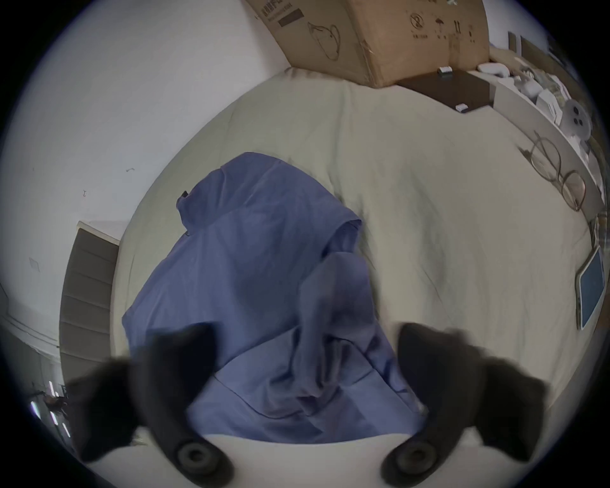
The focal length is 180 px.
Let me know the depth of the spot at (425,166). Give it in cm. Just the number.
16.1

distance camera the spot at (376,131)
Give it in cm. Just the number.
20.5

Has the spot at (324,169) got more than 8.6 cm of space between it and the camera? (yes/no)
Yes.

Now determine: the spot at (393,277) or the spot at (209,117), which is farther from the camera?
spot at (209,117)

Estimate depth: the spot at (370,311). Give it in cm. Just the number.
12.5

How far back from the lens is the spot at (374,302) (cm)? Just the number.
14.1

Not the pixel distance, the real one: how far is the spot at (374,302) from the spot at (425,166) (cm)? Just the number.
15.8

